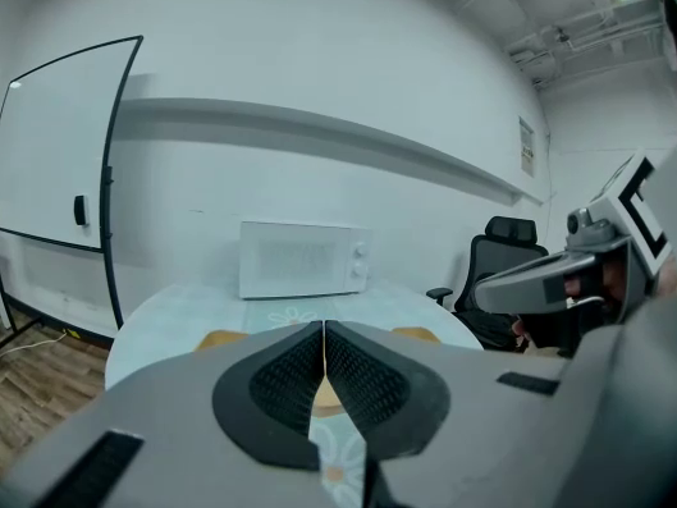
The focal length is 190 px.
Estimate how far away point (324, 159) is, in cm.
98.6
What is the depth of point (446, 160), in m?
1.128
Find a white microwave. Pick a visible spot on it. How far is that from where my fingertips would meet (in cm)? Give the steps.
Where the fingertips would meet: pixel (333, 314), depth ≈ 11.0 cm
White microwave: pixel (287, 260), depth ≈ 59.1 cm
Forward = object depth − fingertip depth = 59.1 − 11.0 = 48.1 cm
Right of the fingertips ≈ -11.0 cm
Down from the fingertips ≈ 5.4 cm
Straight-line distance = √(forward² + right² + down²) = √(48.1² + (-11.0)² + 5.4²) = 49.6 cm
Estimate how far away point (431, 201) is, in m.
1.203
